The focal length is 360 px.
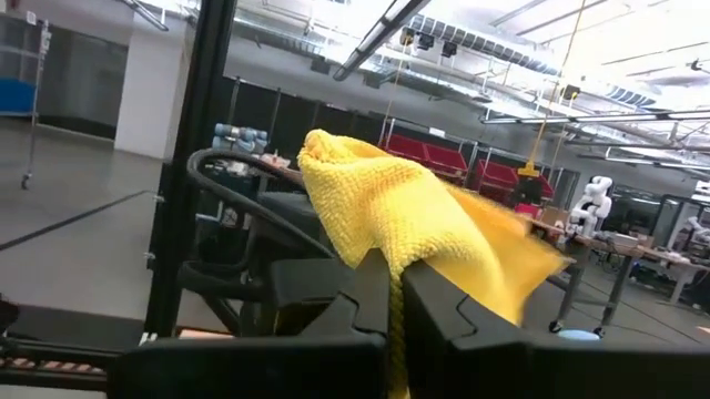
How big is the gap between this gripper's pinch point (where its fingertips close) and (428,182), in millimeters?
30

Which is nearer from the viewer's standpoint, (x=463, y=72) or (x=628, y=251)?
(x=628, y=251)

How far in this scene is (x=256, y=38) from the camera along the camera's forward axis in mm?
4237

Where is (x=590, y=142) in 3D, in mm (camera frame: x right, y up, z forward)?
(3157, 792, 4827)

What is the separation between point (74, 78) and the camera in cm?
454.6

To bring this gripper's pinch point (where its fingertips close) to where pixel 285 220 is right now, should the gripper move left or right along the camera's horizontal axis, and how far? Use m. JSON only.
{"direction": "left", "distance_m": 0.058}

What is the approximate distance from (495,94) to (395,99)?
1.360 m

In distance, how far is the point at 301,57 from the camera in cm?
433.1

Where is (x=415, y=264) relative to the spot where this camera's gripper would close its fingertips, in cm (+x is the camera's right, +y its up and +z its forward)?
(0.5, 0.2, -1.6)

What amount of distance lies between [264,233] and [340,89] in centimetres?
444.2

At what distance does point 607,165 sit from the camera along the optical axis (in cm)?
482.2

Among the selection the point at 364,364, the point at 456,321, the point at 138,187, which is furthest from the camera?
the point at 138,187

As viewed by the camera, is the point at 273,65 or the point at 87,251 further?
the point at 273,65

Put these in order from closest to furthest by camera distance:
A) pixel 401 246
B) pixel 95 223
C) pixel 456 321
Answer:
pixel 456 321, pixel 401 246, pixel 95 223

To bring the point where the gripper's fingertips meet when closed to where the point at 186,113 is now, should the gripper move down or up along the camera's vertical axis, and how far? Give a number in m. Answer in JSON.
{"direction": "up", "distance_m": 0.136}

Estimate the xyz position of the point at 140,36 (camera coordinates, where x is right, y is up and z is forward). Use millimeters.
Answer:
(-2780, 2124, 4592)

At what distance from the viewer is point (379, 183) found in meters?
0.115

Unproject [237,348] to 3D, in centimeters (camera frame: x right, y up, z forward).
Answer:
(-1.2, -1.4, 3.5)

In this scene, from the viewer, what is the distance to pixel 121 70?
15.310 feet

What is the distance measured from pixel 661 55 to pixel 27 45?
251.89 inches

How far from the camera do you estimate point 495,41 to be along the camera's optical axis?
4328 millimetres

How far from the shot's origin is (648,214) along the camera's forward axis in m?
4.428

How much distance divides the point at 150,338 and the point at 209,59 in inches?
16.21

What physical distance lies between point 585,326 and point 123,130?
5886 mm

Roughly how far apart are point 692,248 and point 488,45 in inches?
133.43

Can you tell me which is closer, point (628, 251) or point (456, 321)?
point (456, 321)

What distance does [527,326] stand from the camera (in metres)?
3.255
